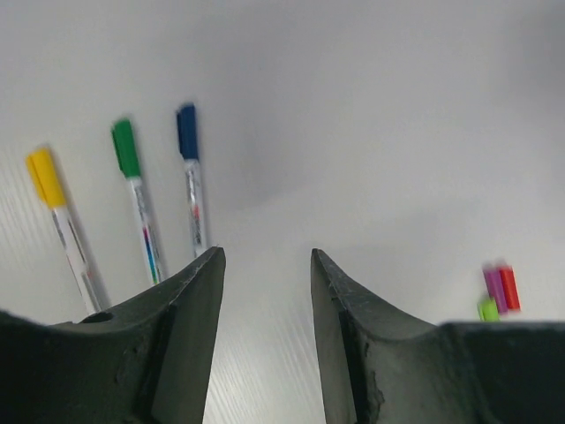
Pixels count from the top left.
Turning the picture 90 degrees clockwise into portrait, which half would hold the yellow cap near [40, 162], the top or bottom?
Answer:
top
To get closer to the blue cap near [187, 112], which way should the gripper slide sideways in the camera's view, right or left?
Answer:
left
Quick one, camera's view: which side of the blue cap near [187, 112] is closer to the gripper, right or left?
Answer:
right
From the camera's perspective, should a hand pushing the green cap near [122, 132] sideways away from the gripper start on its right or left side?
Answer:
right
